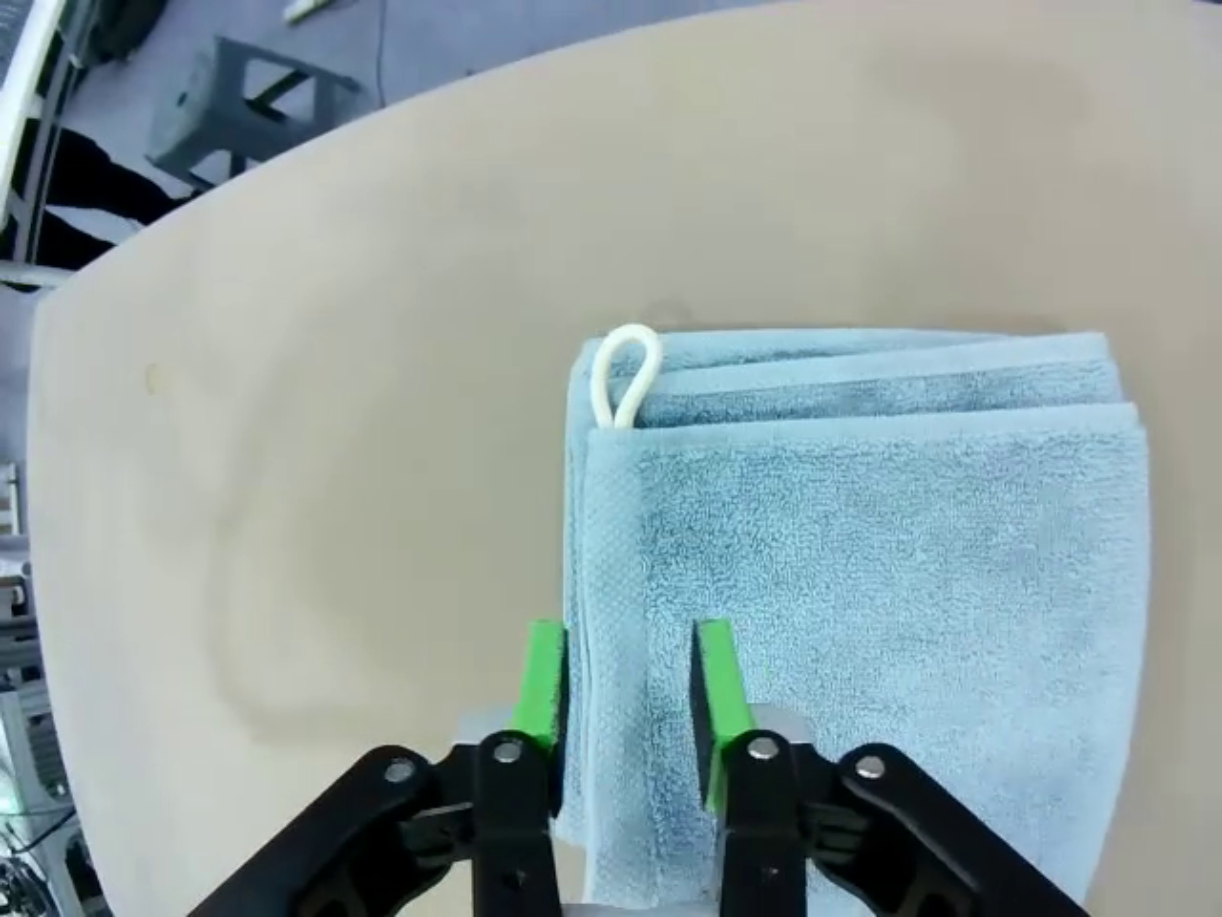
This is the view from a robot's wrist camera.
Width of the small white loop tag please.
about 0.8 inches
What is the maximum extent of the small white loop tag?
about 1.3 inches
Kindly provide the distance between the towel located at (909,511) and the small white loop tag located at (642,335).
about 3.6 inches
